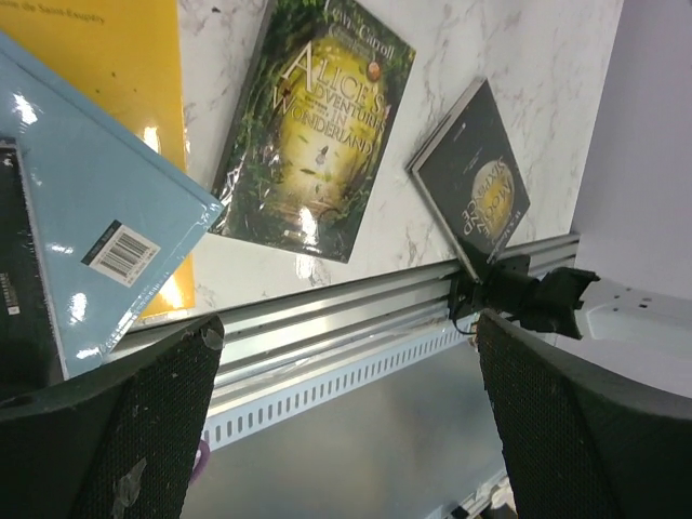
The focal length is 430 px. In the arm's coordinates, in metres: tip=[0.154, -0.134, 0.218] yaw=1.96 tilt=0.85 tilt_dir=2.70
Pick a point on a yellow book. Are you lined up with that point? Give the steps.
Yellow book: pixel (116, 49)
Going straight down, the gripper lands at: (178, 219)
Error right in the picture: about -0.014 m
Error up in the picture: about 0.102 m
Picture right, in the arm's axes = (cos(yaw), sin(yaw)) = (cos(1.96), sin(1.96)) = (-0.379, 0.925)
Picture up, in the arm's axes = (-sin(yaw), cos(yaw)) = (-0.925, -0.379)
Move = error right * picture right + error up * picture up = -0.014 * (-0.379, 0.925) + 0.102 * (-0.925, -0.379) = (-0.089, -0.052) m
New position = tip + move = (0.154, -0.134) + (-0.089, -0.052) = (0.065, -0.186) m
Distance to move = sqrt((-0.089)^2 + (-0.052)^2) = 0.103 m
Lined up (within 0.02 m)? 0.103 >= 0.02, so no
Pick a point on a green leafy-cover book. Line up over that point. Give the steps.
Green leafy-cover book: pixel (322, 91)
Going straight down, the gripper lands at: (178, 219)
Error right in the picture: about 0.138 m
Error up in the picture: about 0.081 m
Picture right, in the arm's axes = (cos(yaw), sin(yaw)) = (cos(1.96), sin(1.96)) = (-0.379, 0.925)
Picture up, in the arm's axes = (-sin(yaw), cos(yaw)) = (-0.925, -0.379)
Move = error right * picture right + error up * picture up = 0.138 * (-0.379, 0.925) + 0.081 * (-0.925, -0.379) = (-0.127, 0.097) m
New position = tip + move = (0.154, -0.134) + (-0.127, 0.097) = (0.027, -0.037) m
Distance to move = sqrt((-0.127)^2 + 0.097^2) = 0.160 m
Lined up before moving (within 0.02 m)? 0.160 >= 0.02, so no
